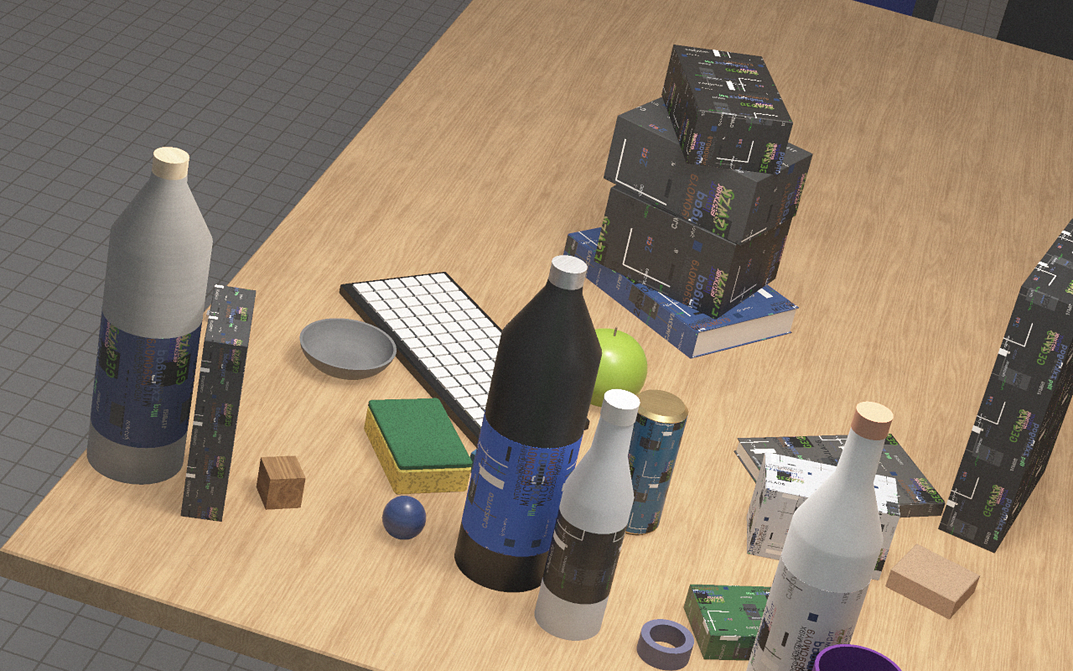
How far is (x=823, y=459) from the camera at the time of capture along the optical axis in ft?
7.33

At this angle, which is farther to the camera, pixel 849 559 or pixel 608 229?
pixel 608 229

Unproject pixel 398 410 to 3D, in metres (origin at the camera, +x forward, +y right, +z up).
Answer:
(2.130, -0.132, -0.072)

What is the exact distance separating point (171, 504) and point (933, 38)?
1779 millimetres

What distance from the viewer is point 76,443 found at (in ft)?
10.16

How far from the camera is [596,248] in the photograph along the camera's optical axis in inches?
98.39

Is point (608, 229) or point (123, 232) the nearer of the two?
point (123, 232)

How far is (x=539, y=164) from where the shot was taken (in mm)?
2736

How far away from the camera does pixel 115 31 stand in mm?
4302

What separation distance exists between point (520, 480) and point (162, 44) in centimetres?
257.8

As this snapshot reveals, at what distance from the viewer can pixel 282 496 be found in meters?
2.01

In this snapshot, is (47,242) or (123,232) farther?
(47,242)

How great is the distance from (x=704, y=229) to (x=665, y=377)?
6.57 inches

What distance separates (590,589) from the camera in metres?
1.90

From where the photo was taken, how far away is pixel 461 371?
2247 mm

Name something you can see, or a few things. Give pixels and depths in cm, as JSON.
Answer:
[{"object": "sponge", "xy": [417, 445], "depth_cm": 208.4}, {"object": "box", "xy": [725, 618], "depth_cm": 195.2}]

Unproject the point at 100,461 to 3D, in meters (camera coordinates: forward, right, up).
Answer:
(2.003, -0.393, -0.114)

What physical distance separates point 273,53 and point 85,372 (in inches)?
49.82
